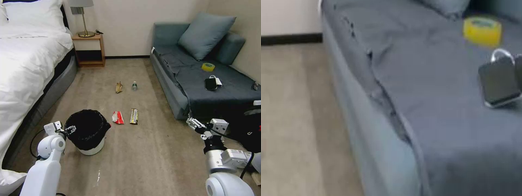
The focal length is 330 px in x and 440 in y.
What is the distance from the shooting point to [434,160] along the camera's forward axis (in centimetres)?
58.5

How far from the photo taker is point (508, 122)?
27.09 inches

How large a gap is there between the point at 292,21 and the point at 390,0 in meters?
0.727

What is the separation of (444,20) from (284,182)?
28.03 inches

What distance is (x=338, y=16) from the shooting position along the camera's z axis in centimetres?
122.3

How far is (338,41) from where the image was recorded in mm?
1165

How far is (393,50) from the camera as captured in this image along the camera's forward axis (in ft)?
3.125

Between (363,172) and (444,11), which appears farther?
(444,11)

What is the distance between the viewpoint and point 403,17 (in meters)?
1.247

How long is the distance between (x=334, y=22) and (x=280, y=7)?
2.493ft

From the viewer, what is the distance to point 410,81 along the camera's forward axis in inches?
31.71

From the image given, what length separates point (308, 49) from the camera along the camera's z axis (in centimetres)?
189.8

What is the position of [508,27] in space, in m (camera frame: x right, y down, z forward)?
(0.413, -0.193, 1.219)

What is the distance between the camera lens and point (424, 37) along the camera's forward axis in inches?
42.43

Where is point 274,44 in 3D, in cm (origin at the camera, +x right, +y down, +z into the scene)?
(-71.5, -24.2, 191.3)

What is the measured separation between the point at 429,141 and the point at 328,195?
0.478 meters

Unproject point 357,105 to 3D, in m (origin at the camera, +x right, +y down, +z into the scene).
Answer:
(-0.091, 0.014, 0.867)

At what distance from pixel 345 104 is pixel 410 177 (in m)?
0.602

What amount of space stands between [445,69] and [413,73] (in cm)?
9.3
